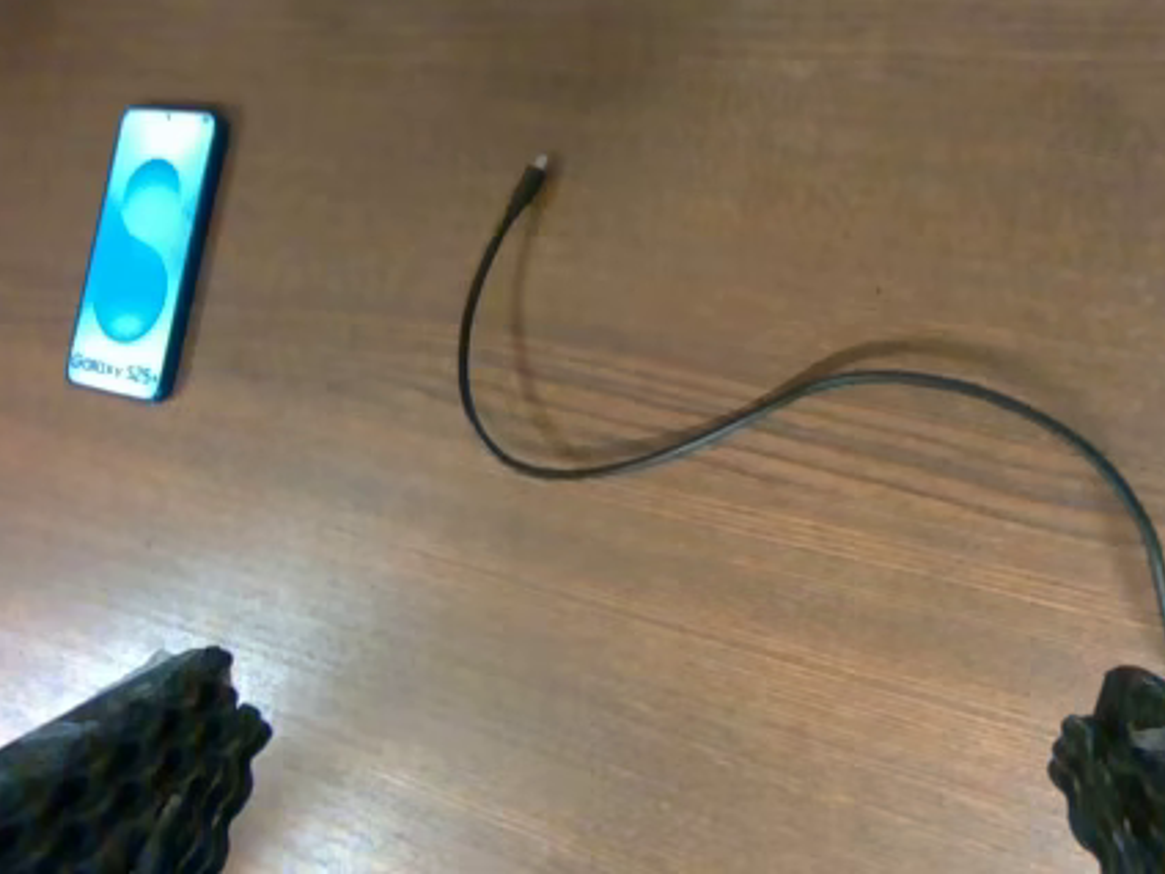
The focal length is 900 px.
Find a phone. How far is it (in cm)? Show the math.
Pixel: (138, 292)
Opposite edges: (116, 391), (177, 112)
Apparent size = sqrt((177 - 116)^2 + (391 - 112)^2) = 286 px
Actual size ≈ 15.6 cm
Distance from the camera = focal length * actual size / apparent size = 900 * 15.6 / 286 = 49.1 cm
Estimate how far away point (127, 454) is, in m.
0.479
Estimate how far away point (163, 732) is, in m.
0.081
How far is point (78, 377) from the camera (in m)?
0.490
